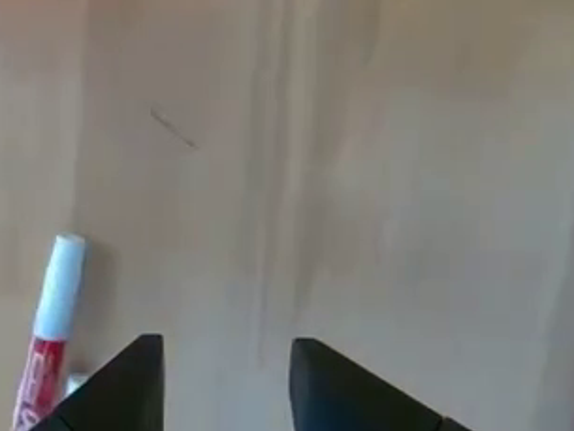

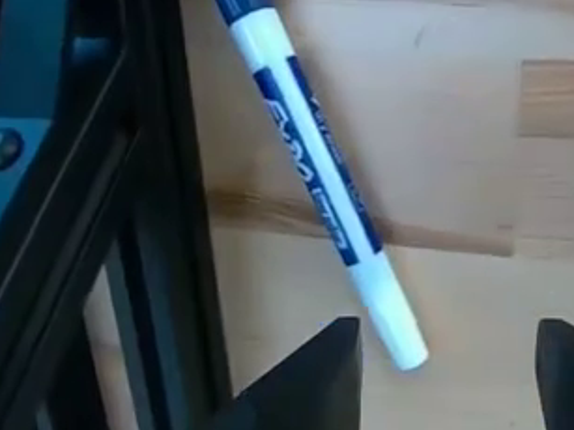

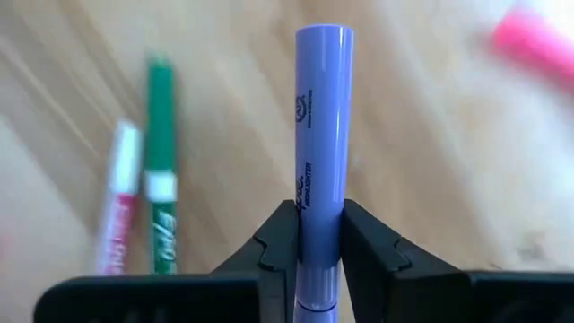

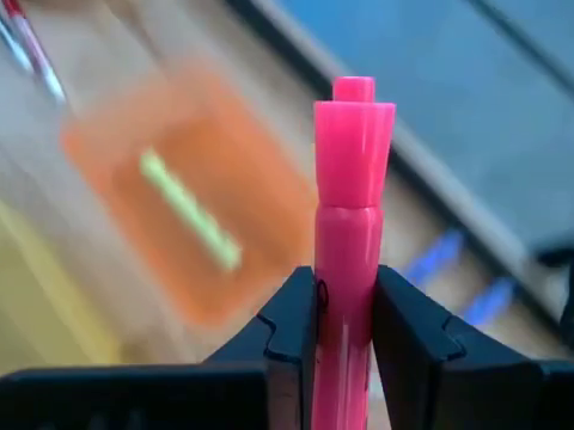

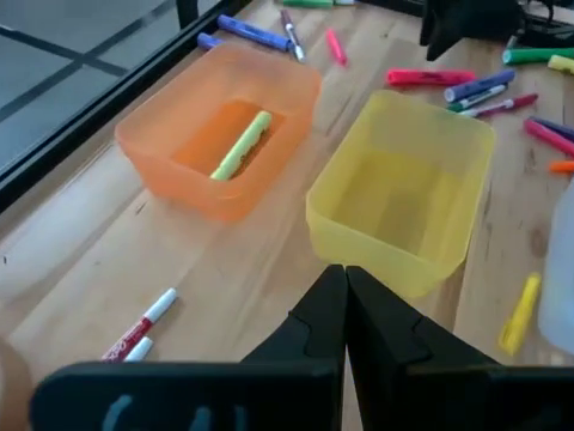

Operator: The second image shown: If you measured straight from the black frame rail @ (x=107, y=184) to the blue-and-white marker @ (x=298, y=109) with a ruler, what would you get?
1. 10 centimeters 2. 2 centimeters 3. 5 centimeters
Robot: 3.
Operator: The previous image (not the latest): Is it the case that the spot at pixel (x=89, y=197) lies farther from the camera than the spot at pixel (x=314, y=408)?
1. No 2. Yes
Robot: 2.
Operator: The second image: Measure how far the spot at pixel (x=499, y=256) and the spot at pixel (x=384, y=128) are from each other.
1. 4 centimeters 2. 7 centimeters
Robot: 1.
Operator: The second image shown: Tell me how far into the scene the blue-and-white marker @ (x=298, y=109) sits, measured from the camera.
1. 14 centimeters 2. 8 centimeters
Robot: 1.
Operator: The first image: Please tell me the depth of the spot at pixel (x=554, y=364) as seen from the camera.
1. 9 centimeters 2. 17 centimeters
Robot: 2.
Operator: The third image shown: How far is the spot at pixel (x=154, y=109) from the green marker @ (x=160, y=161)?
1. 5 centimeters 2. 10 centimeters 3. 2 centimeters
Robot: 3.
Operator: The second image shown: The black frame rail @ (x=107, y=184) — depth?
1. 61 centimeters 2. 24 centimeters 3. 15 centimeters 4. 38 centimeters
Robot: 3.
